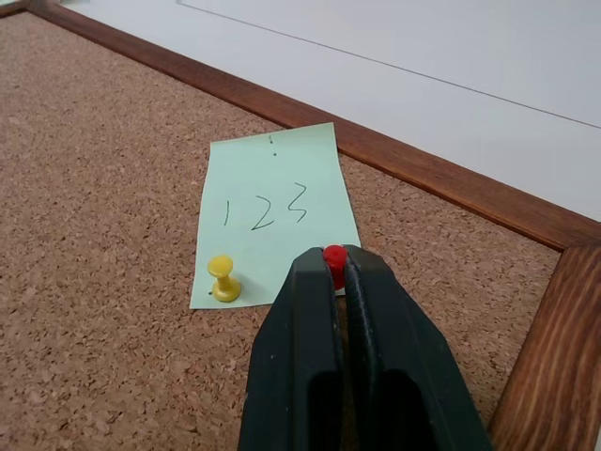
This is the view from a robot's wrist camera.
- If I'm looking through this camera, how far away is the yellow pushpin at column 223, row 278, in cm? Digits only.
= 9.7
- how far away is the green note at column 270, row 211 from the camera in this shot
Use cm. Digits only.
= 12.2
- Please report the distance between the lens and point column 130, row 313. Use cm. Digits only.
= 10.0
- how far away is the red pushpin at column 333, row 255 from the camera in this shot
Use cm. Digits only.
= 9.7
